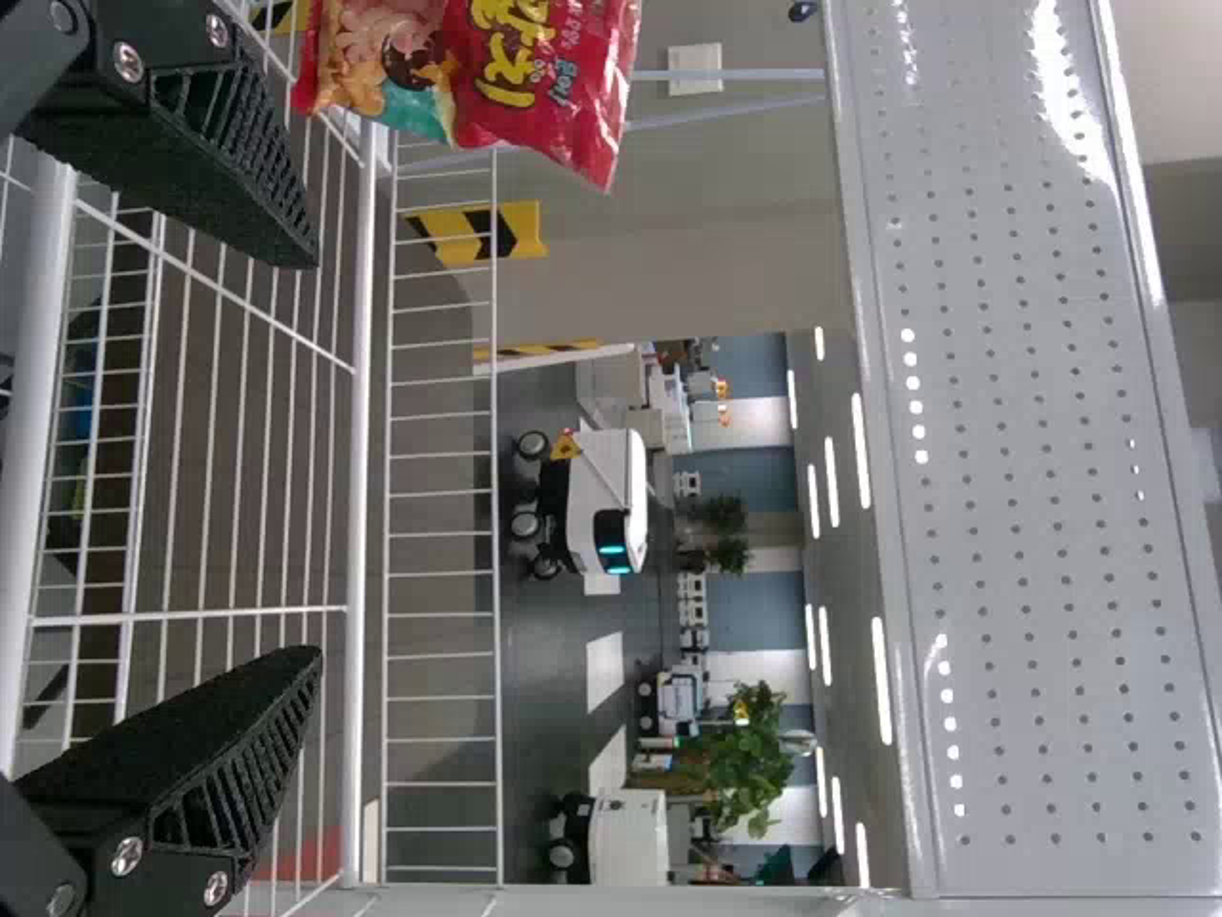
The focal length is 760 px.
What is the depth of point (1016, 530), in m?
0.461
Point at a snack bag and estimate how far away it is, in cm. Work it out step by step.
Position in the image: (541, 77)
Edge pixels: (453, 95), (627, 95)
Size in the image = 627 - 453 = 174 px
True size: about 11.6 cm
Depth = focal length * true size / size in the image = 760 * 11.6 / 174 = 50.7 cm
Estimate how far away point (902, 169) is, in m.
0.506
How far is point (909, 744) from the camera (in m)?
0.441
